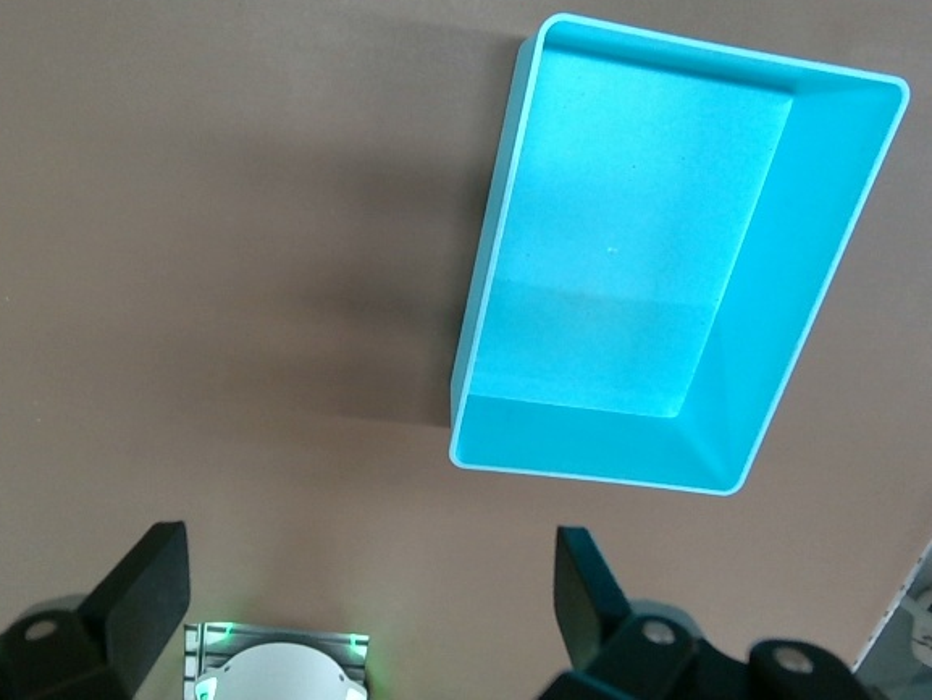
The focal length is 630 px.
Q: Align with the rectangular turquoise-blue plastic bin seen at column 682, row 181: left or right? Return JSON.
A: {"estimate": "right"}
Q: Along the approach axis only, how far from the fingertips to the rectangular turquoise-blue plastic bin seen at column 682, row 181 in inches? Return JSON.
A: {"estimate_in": 13.9}
